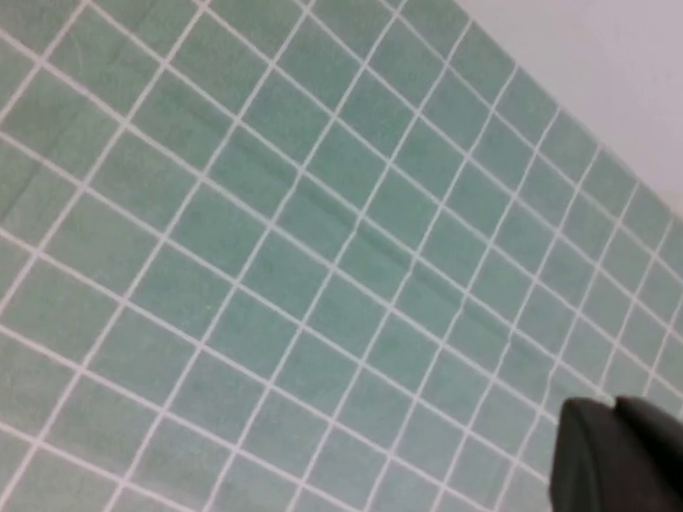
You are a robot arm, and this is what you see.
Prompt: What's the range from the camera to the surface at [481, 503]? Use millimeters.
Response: about 483 mm

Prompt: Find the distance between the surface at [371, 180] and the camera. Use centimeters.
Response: about 44.5 cm

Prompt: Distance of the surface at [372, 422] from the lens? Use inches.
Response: about 17.4 in

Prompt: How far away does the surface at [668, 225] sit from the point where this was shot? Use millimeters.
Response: about 586 mm

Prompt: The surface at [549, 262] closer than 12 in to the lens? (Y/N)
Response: N

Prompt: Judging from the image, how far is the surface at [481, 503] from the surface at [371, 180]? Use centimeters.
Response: about 23.2 cm

